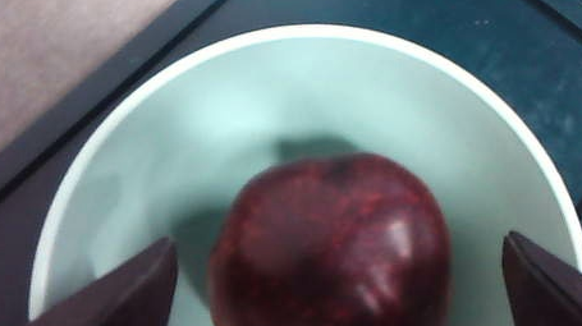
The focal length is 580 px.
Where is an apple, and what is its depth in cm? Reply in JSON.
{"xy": [328, 270], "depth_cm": 12.8}
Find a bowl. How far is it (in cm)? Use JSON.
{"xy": [260, 99], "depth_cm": 16.8}
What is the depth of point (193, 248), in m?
0.18
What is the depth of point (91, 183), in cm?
13.7
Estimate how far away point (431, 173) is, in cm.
17.5
